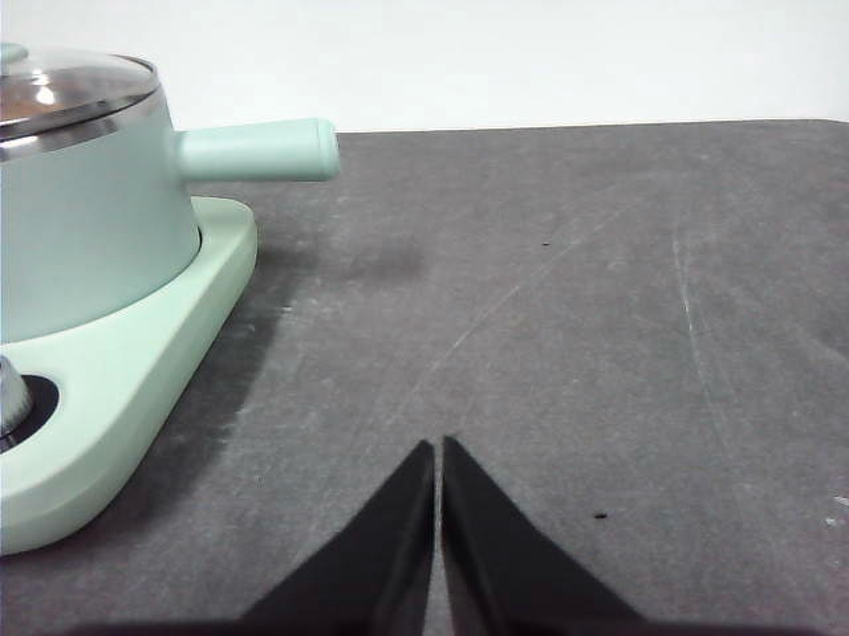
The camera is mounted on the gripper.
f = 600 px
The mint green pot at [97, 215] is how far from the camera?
Around 26.4 centimetres.
